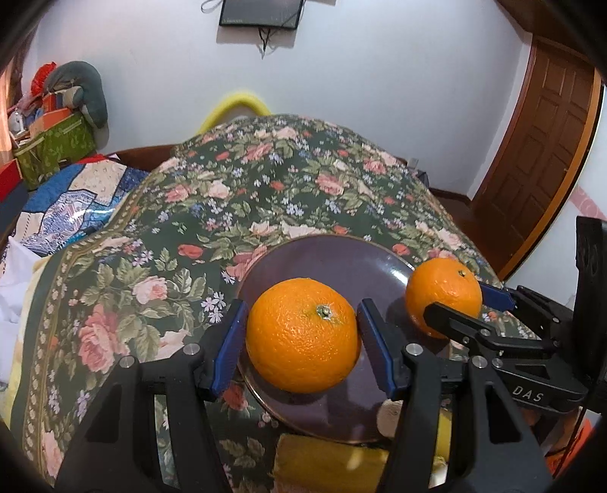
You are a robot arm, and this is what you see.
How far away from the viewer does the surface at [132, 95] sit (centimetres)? 85.8 cm
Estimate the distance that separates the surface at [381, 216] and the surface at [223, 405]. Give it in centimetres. 32.5 cm
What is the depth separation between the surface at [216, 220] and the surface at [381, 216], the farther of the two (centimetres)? 6.6 cm
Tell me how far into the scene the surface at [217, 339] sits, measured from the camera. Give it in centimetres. 8.0 cm
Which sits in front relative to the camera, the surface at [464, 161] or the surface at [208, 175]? The surface at [208, 175]
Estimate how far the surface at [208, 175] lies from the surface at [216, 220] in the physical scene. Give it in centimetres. 13.9 cm
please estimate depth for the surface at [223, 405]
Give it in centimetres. 12.1 cm
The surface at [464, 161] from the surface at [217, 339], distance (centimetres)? 224.9 cm
